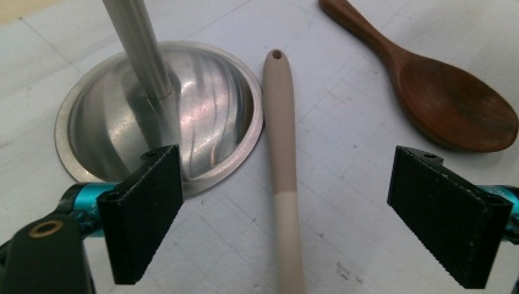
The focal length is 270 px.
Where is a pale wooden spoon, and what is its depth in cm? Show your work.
Position in the image: (282, 159)
Edge pixels: (271, 172), (296, 171)
Apparent size = √((296 − 271)² + (172 − 171)²) = 25 px
True size ≈ 1.5 cm
Depth = focal length × true size / apparent size = 270 × 1.5 / 25 = 16.2 cm
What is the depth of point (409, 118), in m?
0.199
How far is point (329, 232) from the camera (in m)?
0.157
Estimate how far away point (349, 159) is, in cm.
18.3
